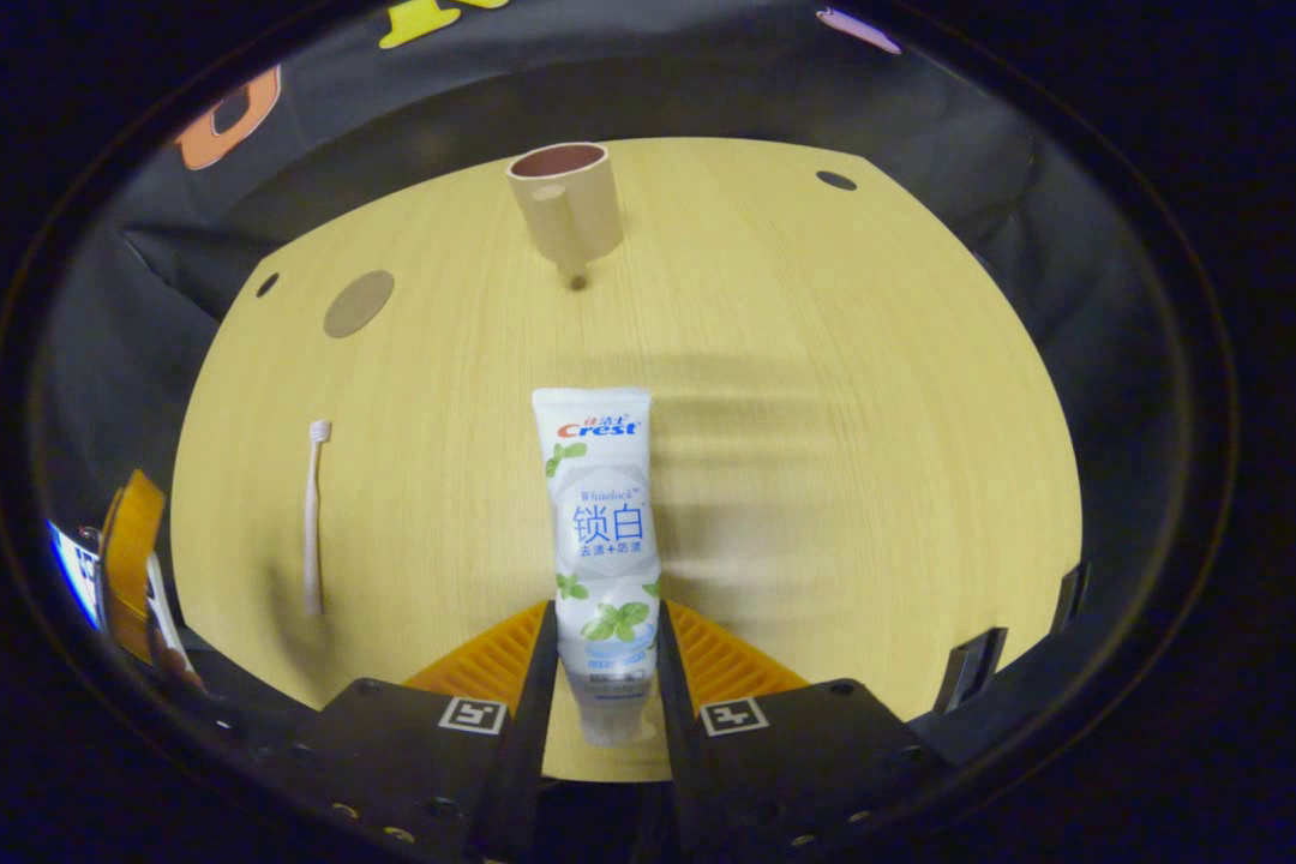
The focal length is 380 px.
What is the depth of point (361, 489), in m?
0.25
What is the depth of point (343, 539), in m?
0.24
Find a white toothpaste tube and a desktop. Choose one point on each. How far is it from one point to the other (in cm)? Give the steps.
White toothpaste tube: pixel (597, 504), depth ≈ 11.6 cm
Desktop: pixel (856, 420), depth ≈ 22.6 cm
Difference in the image plane ≈ 18.0 cm
Depth difference = 22.6 - 11.6 = 11.0 cm
Total distance = sqrt(difference in the image plane^2 + depth difference^2) = sqrt(18.0^2 + 11.0^2) = 21.1 cm
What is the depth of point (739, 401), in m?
0.24
